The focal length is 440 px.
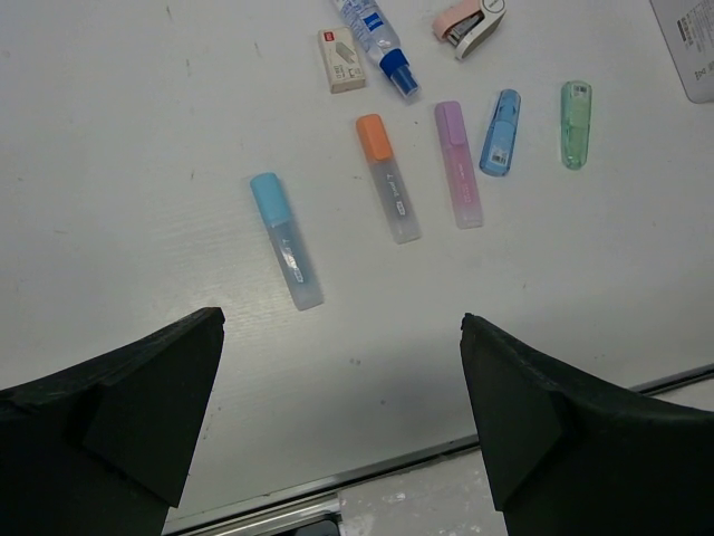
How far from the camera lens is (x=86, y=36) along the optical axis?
0.385m

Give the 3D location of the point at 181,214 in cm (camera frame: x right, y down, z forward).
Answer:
(-14.9, -4.8, 37.0)

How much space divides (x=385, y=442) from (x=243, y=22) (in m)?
0.394

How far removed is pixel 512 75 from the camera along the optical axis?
0.419m

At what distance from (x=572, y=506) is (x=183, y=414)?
9.5cm

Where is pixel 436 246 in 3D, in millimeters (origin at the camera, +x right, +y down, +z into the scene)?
(70, -23, 387)

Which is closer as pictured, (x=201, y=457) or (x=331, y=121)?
(x=201, y=457)

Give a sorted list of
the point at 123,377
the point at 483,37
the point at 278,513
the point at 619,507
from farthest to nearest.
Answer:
the point at 483,37 → the point at 278,513 → the point at 123,377 → the point at 619,507

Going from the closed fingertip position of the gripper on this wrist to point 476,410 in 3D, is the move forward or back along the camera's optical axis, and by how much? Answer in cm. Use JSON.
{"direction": "back", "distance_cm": 2.3}

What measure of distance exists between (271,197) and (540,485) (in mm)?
316

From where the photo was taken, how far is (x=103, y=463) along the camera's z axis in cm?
8.2

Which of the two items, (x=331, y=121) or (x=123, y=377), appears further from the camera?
(x=331, y=121)

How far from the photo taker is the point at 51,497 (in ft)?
0.229

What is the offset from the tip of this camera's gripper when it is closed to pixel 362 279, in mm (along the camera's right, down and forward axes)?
(10, -10, 227)

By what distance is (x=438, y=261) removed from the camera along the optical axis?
0.385 meters

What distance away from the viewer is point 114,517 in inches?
3.42

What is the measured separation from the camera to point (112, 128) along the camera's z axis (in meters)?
0.375

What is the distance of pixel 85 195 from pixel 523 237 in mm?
382

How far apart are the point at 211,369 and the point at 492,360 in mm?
87

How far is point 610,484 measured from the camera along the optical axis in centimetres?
6.1

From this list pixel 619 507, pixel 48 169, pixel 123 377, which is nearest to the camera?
pixel 619 507

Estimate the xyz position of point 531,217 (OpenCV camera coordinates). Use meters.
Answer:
(0.159, -0.050, 0.399)

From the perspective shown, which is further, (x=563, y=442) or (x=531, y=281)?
(x=531, y=281)

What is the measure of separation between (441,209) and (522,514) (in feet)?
1.053

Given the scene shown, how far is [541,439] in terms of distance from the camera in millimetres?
82

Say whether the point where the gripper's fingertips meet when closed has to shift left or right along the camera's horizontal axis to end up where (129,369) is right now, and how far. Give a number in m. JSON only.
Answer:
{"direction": "left", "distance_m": 0.042}

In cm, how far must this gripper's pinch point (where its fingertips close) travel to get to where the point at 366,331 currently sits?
22.4
